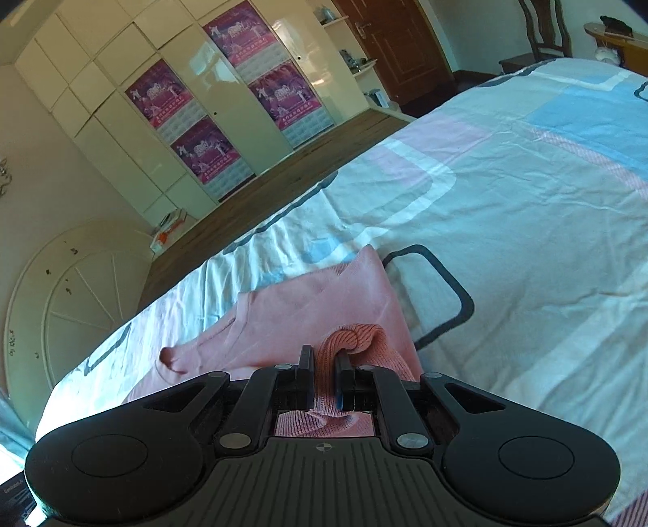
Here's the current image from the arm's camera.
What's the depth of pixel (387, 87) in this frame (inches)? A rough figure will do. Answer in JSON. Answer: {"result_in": 98}
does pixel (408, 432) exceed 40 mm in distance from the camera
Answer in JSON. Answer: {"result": true}
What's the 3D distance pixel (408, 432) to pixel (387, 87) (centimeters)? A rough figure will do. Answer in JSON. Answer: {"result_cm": 314}
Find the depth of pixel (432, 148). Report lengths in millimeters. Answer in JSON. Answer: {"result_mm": 385}
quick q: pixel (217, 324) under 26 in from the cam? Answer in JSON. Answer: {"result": true}
